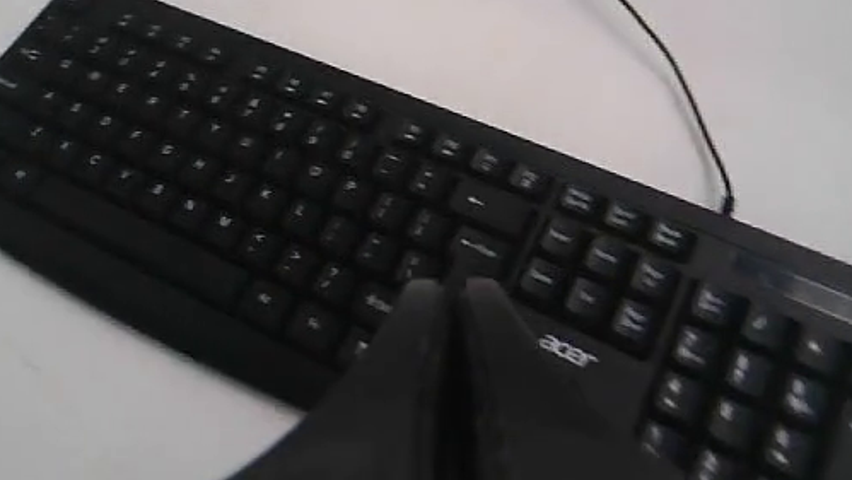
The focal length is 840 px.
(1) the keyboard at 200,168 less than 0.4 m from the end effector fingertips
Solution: yep
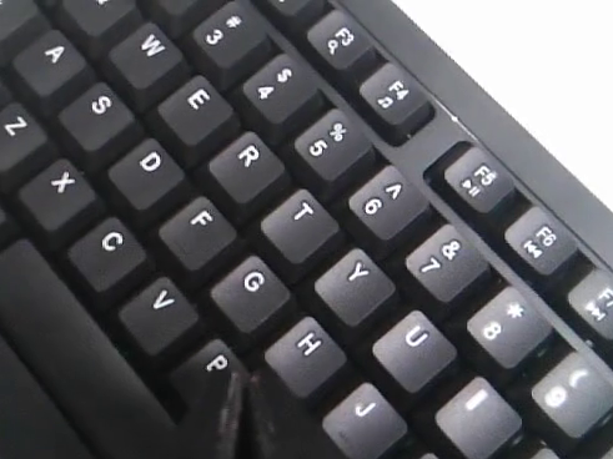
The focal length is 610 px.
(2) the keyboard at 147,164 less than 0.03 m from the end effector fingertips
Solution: nope
